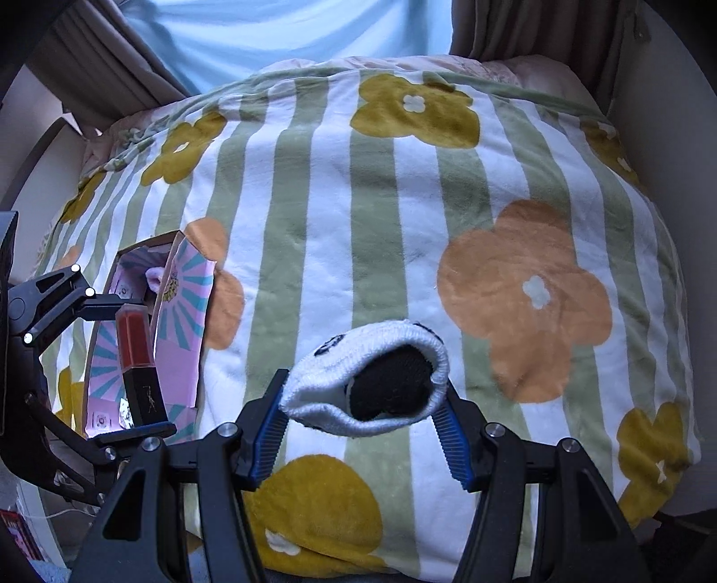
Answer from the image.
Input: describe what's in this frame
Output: A gripper holds a rolled-up black and white knit item over a bed with a striped floral cover, while another gripper at left holds a lip-gloss-like tube with a black cap over an open pink box.
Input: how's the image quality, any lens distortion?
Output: Fairly clear, with wide-angle distortion and dark corners.
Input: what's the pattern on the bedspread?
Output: It has green and white stripes with large mustard and orange flowers.
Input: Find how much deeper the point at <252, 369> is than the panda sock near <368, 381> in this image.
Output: by 24.2 cm
